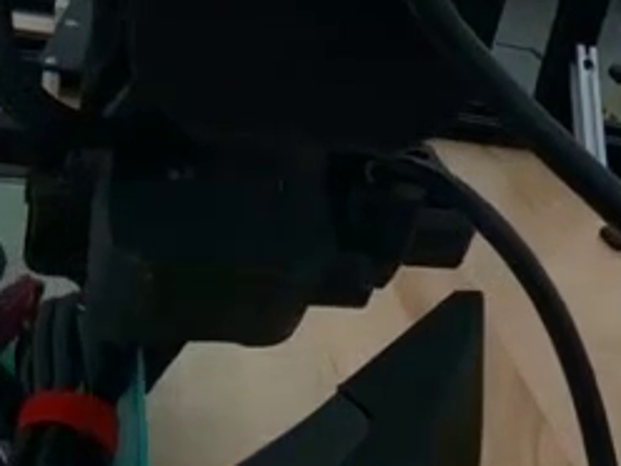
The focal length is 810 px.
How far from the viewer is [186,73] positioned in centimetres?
13.9

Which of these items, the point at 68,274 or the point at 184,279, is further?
the point at 68,274

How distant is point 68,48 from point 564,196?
1.354 feet

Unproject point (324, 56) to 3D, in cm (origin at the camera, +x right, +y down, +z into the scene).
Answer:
(0.3, -3.0, 13.8)

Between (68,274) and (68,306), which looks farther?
(68,306)

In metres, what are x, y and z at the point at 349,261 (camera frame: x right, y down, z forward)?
(0.010, 0.007, 0.192)

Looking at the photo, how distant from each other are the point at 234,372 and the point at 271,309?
206 millimetres

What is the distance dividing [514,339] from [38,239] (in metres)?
0.291

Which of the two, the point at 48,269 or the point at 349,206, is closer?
the point at 349,206

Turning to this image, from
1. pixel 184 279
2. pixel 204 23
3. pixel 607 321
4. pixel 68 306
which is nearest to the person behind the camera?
pixel 204 23

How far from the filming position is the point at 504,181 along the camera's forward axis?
0.661m

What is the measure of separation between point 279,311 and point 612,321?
352 millimetres

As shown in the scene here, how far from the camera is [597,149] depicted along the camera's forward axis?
2.175 ft

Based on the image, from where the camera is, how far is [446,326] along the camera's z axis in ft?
0.299

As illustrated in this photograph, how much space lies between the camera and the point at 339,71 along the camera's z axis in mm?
140

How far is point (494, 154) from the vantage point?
71.2cm

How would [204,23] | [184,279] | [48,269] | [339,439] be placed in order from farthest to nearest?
[48,269], [184,279], [204,23], [339,439]

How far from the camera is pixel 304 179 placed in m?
0.193

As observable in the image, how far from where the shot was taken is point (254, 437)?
35.6 cm

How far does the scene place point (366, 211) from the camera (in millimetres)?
197

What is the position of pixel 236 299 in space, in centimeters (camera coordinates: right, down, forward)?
(-1.5, 1.5, 19.0)

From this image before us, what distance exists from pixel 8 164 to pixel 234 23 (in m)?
0.120
